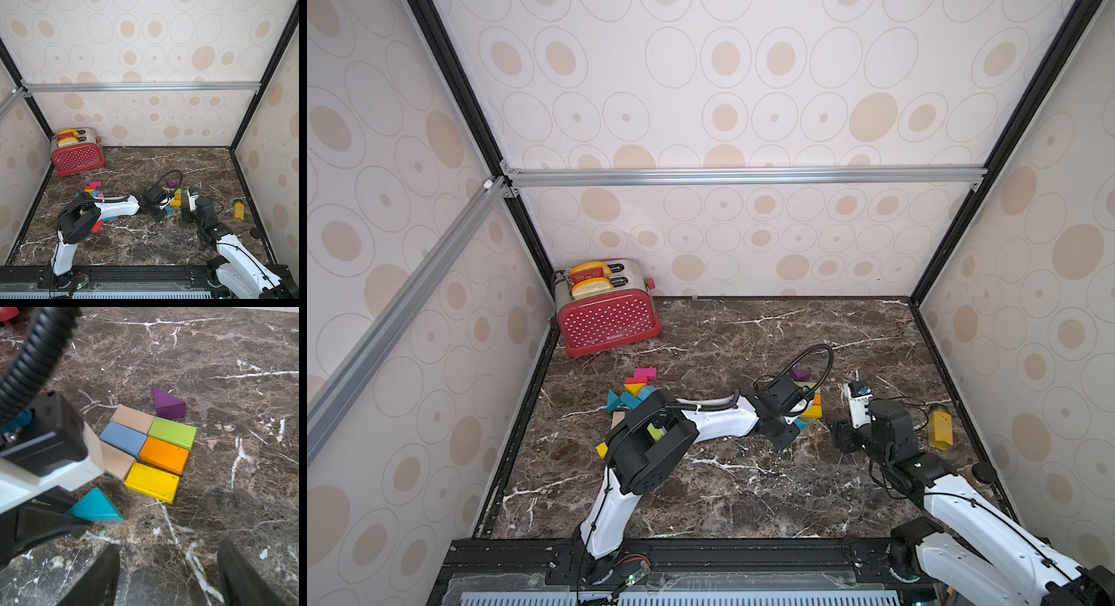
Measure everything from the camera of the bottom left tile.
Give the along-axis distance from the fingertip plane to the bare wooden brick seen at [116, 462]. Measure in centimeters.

approximately 12.0 cm

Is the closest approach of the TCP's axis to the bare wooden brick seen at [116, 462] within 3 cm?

nope

